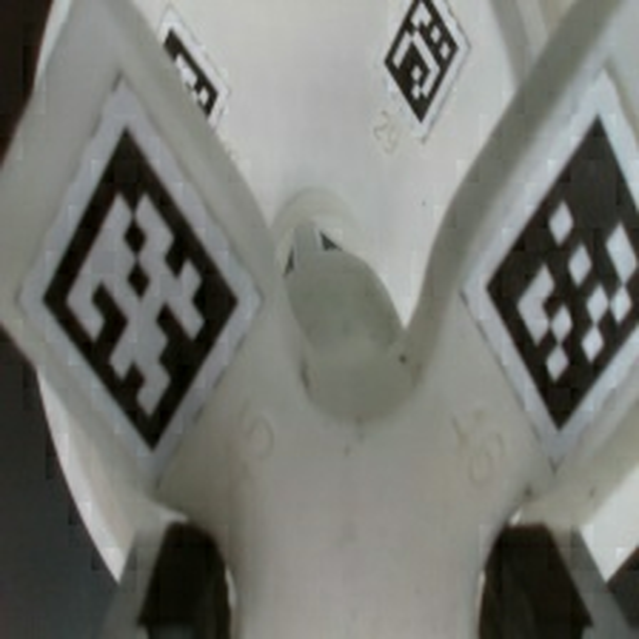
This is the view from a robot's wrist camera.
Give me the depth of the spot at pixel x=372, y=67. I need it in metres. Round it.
The camera is 0.17 metres from the spot at pixel x=372, y=67.

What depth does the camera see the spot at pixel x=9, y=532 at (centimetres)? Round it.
19 centimetres from the camera.

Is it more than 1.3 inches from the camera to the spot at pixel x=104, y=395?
Yes.

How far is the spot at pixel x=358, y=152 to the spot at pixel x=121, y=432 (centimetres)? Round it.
Straight line: 11 centimetres.

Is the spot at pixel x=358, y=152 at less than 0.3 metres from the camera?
Yes.

